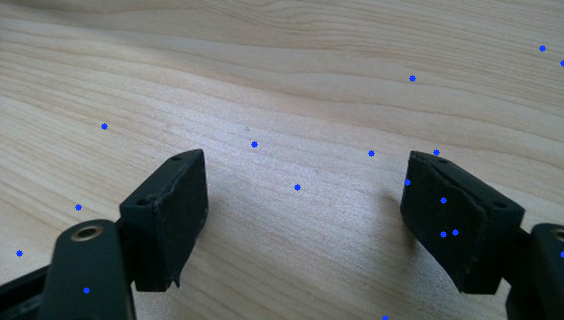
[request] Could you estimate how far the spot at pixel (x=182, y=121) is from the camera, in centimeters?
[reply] 12.2
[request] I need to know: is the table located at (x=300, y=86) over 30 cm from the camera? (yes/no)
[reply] no
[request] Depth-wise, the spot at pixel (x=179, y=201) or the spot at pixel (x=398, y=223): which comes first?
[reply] spot at pixel (x=179, y=201)
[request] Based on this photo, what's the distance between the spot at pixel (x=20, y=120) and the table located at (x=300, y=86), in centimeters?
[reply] 12.1
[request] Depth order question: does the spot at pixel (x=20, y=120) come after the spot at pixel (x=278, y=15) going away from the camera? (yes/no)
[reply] no
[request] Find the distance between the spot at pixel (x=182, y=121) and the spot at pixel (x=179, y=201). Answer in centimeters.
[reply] 5.8
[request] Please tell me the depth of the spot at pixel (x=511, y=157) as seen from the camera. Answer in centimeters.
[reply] 11.5
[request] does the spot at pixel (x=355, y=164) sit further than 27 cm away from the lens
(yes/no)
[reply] no
